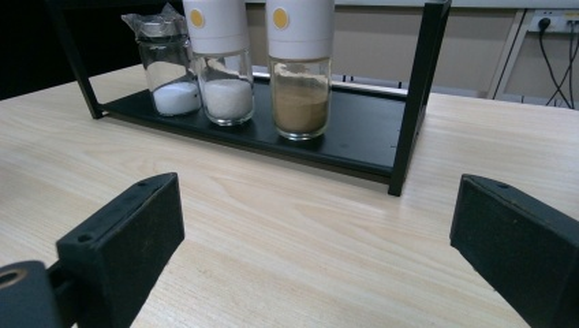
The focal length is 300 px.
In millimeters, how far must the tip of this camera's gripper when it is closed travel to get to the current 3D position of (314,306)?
87

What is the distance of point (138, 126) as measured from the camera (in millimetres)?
372

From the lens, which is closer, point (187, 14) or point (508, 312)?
point (508, 312)

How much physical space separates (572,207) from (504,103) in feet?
0.82

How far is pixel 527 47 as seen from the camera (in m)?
1.27

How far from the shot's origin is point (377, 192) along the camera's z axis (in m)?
0.25

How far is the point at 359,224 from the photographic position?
216 millimetres

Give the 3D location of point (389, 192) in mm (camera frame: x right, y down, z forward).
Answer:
(83, 23, 244)

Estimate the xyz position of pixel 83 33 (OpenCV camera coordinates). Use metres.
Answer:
(-0.589, -0.375, 0.846)

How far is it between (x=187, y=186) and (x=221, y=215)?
54mm

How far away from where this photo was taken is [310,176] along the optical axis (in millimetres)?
270

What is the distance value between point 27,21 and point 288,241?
95.0cm

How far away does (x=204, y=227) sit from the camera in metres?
0.21

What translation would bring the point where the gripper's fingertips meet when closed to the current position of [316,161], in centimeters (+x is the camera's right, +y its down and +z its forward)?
(1.8, -0.9, 17.8)

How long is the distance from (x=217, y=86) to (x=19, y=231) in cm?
20.2

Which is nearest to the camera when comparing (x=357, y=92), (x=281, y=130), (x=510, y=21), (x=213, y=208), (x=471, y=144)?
(x=213, y=208)

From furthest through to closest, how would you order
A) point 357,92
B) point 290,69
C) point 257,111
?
1. point 357,92
2. point 257,111
3. point 290,69

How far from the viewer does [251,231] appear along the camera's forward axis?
21.1 cm

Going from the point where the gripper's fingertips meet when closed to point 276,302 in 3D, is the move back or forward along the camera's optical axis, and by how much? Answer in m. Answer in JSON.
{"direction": "forward", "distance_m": 0.052}

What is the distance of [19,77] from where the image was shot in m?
0.75

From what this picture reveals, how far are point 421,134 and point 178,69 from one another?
0.29m

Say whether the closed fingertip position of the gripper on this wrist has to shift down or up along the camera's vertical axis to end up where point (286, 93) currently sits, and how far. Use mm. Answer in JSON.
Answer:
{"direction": "up", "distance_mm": 72}

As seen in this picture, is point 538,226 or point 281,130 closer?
point 538,226

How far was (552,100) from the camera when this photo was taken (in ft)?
4.35

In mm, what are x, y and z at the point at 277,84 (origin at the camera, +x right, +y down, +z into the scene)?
(-10, -74, 277)

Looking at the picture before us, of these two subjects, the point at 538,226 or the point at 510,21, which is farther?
the point at 510,21

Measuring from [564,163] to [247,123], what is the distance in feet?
1.06
